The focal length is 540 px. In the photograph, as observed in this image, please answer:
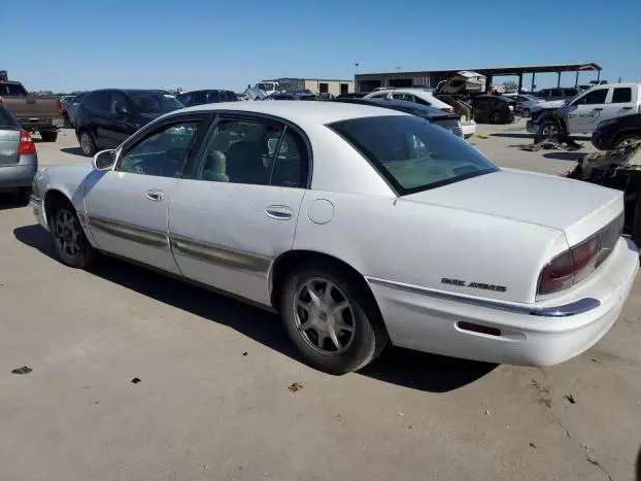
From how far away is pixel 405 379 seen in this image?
3.19m

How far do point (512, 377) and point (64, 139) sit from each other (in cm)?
1947

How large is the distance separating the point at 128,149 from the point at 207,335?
1.69 meters

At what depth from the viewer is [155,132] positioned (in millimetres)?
4217

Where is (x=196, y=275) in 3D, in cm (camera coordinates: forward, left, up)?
(381, 87, -25)

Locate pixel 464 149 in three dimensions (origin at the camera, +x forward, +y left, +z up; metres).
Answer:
(3.79, -1.01, 0.64)

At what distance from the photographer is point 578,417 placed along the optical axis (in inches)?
110

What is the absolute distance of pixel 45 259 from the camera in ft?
18.0

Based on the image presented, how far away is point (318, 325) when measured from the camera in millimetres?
3201

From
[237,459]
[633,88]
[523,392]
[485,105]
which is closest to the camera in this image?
[237,459]

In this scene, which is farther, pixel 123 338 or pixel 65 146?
pixel 65 146

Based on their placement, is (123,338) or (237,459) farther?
(123,338)

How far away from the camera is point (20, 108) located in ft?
53.8

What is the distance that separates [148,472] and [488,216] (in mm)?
1959

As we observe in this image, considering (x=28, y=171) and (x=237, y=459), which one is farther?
(x=28, y=171)

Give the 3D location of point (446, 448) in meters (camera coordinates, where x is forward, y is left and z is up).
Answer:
(2.59, -0.60, -0.99)

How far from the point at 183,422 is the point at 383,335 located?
115 cm

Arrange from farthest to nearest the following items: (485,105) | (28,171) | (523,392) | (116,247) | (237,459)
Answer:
(485,105), (28,171), (116,247), (523,392), (237,459)

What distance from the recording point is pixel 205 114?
3.86 meters

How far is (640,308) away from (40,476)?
13.5 feet

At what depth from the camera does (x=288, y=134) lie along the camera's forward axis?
3.35 metres

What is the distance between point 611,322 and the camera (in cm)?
283

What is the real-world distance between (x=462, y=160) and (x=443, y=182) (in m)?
0.56
